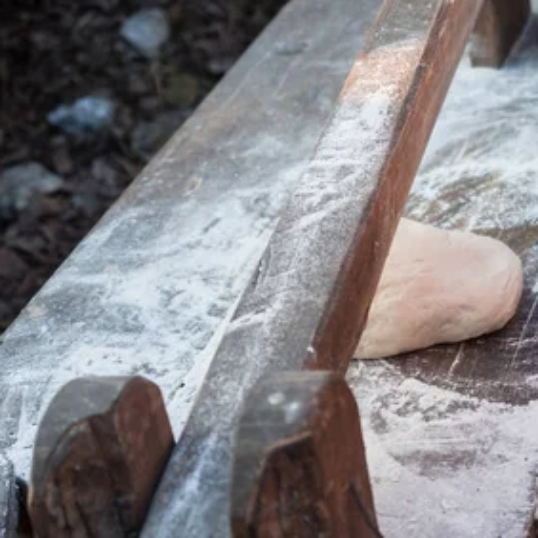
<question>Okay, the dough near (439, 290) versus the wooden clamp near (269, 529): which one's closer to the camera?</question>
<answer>wooden clamp</answer>
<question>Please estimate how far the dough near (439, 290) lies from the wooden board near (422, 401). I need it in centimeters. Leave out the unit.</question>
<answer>7.6</answer>
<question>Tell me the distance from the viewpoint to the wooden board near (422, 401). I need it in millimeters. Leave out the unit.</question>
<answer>1412</answer>
